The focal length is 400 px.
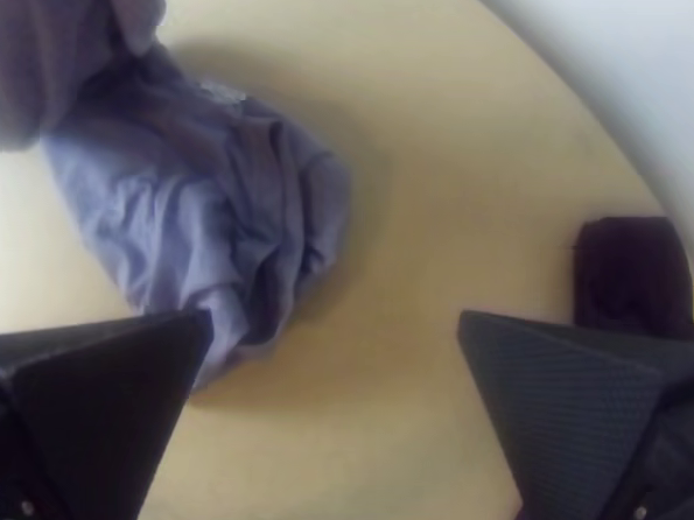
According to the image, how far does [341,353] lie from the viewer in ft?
0.927

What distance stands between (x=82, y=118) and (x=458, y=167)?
12.17 inches

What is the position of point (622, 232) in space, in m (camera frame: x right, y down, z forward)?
(0.233, -0.017, 0.281)

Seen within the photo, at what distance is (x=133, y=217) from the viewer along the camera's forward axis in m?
0.244

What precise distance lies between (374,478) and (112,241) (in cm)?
26.4

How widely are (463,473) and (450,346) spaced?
0.353 feet

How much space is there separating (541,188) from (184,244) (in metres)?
0.293

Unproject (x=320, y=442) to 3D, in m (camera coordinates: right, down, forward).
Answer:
(-0.019, 0.134, 0.271)

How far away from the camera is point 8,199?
0.264m

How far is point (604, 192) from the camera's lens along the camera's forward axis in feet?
1.088

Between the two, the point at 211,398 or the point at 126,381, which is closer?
the point at 126,381

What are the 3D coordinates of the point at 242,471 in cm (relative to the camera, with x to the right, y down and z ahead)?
(-7.6, 15.9, 26.0)

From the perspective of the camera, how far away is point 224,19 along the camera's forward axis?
0.314m

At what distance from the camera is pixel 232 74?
1.004ft

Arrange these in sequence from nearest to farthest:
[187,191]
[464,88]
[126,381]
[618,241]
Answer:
[126,381]
[187,191]
[618,241]
[464,88]

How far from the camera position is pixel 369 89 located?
31.8 centimetres

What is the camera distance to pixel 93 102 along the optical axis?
24.8 centimetres

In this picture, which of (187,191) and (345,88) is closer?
(187,191)

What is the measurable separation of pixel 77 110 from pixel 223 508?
1.077ft

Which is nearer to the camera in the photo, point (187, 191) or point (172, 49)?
point (187, 191)

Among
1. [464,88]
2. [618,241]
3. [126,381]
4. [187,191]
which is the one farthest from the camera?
[464,88]

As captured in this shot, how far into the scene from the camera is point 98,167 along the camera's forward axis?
10.22 inches

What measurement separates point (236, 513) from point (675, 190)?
2.244 ft
